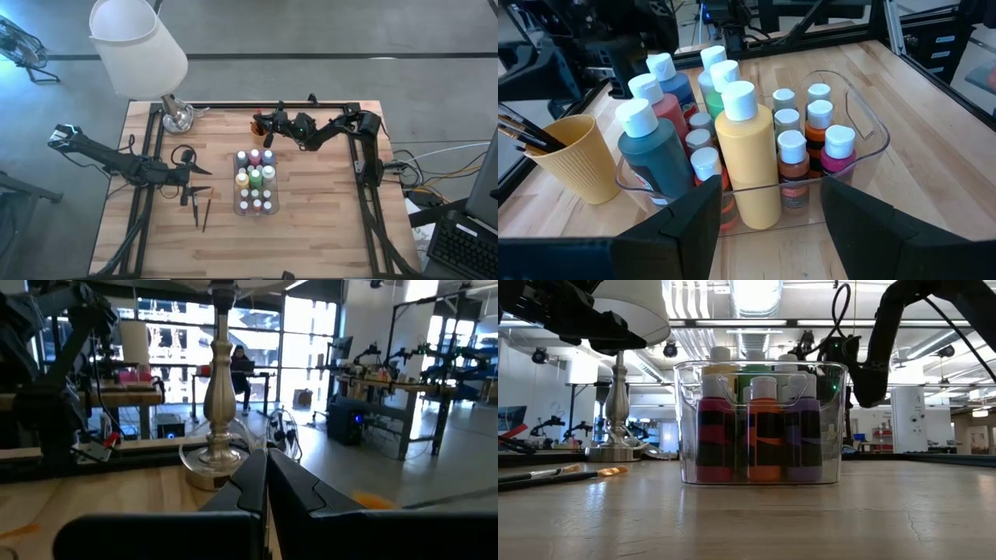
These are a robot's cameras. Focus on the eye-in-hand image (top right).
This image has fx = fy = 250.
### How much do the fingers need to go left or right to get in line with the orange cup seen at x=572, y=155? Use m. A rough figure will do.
left by 0.22 m

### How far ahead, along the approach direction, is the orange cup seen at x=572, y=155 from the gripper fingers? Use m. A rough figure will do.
0.17 m

